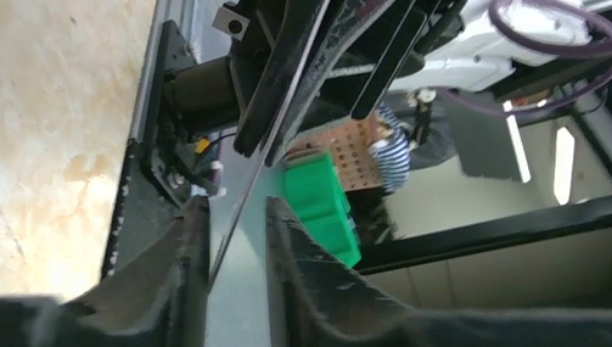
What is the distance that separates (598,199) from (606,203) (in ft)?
0.281

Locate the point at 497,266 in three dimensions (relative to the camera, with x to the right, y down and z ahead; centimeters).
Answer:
(151.5, 73.6, 452.2)

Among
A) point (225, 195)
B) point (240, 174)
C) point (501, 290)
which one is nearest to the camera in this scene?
point (225, 195)

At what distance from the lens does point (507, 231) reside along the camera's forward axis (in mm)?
4493

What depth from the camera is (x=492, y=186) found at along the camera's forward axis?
4.984 meters

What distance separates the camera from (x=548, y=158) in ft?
16.514

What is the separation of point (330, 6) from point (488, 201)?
498.5cm

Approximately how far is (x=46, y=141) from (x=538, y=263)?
4693 millimetres

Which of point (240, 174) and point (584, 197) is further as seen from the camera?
point (584, 197)

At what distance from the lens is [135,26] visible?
1.420ft

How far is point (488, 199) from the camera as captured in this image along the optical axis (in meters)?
4.894

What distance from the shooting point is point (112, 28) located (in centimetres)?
38.5

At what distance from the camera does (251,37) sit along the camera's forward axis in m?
0.217

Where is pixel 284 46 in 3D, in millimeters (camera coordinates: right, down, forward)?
(-7, -38, 156)

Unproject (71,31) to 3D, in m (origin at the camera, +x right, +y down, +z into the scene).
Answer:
(-0.154, -0.093, 0.323)

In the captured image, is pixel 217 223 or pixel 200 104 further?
pixel 217 223

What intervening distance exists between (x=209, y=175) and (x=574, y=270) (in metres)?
4.538

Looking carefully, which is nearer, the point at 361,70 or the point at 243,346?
the point at 361,70

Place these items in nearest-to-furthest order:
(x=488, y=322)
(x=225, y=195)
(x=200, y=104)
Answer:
(x=488, y=322) → (x=200, y=104) → (x=225, y=195)

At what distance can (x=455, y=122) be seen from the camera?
1.149 metres

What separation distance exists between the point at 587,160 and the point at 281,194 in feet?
14.608

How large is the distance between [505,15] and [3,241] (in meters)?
0.364

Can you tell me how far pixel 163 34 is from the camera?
47.9 centimetres
